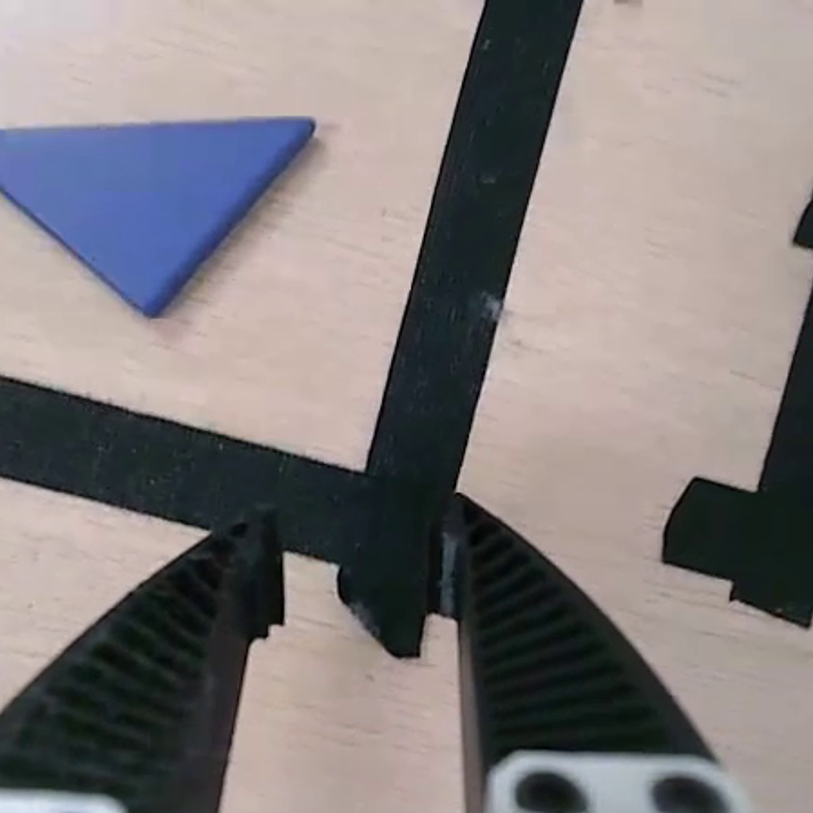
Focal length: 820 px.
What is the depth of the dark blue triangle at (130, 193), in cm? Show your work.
True size ≈ 3.3 cm
Edge pixels: (128, 126), (135, 309)
Apparent size = sqrt((135 - 128)^2 + (309 - 126)^2) = 183 px
Distance = focal length * true size / apparent size = 820 * 3.3 / 183 = 14.8 cm
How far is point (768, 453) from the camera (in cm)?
16.9
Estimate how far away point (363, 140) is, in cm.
15.9
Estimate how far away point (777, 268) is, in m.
0.17
